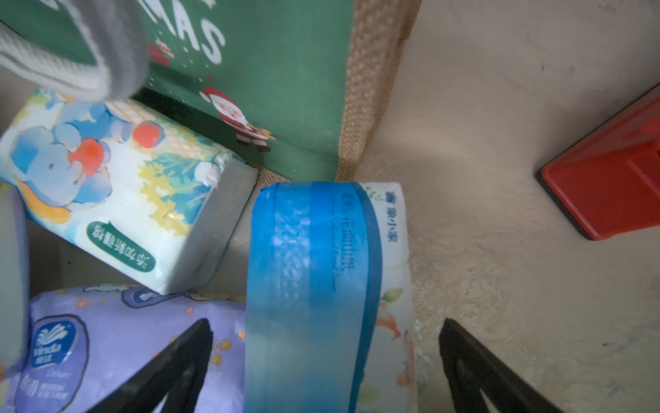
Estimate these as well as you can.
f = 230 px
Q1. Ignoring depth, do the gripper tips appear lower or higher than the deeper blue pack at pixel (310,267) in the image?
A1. Lower.

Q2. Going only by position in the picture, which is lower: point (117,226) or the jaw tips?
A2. The jaw tips.

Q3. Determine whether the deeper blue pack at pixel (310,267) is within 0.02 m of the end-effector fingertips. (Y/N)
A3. N.

